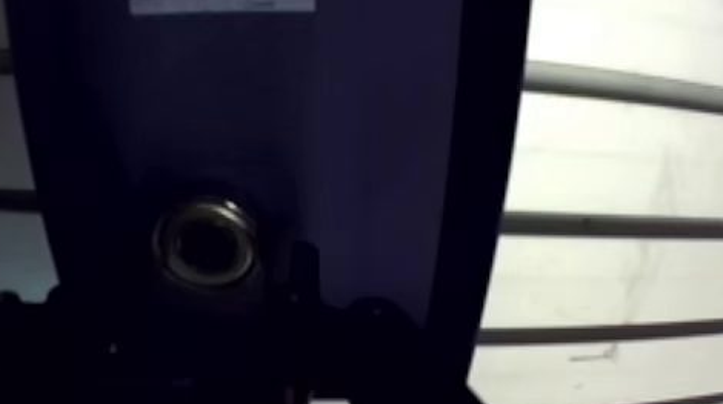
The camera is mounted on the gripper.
Q: I'd like the distance from the camera to the spot at column 285, row 266. A rough figure will do.
A: 19 cm
Q: Can you measure the spot at column 357, row 17 to the spot at column 279, row 5? A rough figure will do.
A: 2 cm
Q: In three-dimensional space, how far apart are the spot at column 577, row 146 and the spot at column 25, row 214? A rough figure will do.
A: 19 cm
Q: Which is nearest the camera out of the spot at column 294, row 42 and the spot at column 577, row 146?
A: the spot at column 294, row 42
